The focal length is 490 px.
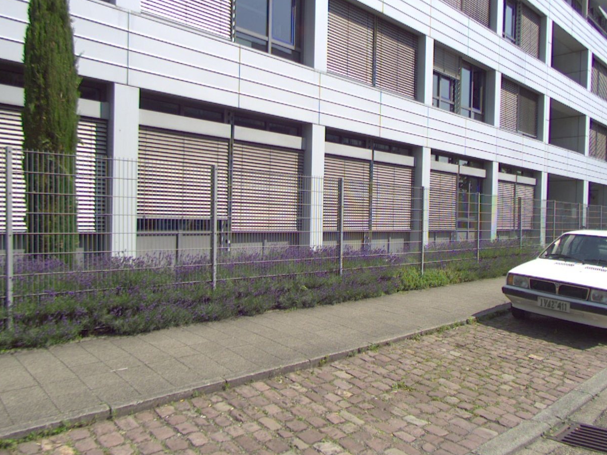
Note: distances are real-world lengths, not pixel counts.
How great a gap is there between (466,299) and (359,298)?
194cm

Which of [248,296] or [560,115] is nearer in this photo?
[248,296]

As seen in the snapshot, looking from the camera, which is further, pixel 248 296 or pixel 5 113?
pixel 5 113

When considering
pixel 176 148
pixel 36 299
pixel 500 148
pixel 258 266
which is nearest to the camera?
pixel 36 299

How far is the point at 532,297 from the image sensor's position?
707 centimetres

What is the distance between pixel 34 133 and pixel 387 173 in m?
9.81

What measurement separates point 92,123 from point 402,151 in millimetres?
9855

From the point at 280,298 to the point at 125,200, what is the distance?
10.7 feet

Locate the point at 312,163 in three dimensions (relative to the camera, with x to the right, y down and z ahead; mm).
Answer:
(206, -1430, 11568)

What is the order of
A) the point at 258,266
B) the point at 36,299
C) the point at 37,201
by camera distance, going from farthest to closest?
the point at 258,266 > the point at 37,201 > the point at 36,299

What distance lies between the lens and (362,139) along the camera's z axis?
13590 millimetres

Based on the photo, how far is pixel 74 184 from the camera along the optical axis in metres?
6.51

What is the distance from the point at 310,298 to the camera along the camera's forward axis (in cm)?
719

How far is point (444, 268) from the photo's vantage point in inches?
405

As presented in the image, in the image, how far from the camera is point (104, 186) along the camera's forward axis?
827cm

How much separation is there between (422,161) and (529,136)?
7883 millimetres

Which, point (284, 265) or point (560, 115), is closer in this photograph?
point (284, 265)

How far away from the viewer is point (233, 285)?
652 centimetres

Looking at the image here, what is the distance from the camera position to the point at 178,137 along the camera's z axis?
30.6 ft

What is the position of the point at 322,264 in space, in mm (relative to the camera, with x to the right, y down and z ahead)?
(294, 554, 7757)

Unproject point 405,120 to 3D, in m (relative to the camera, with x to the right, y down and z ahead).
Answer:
(2.90, -2.95, 14.19)

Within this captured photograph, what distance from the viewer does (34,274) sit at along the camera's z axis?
4.88 m

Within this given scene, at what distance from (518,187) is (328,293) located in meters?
15.6
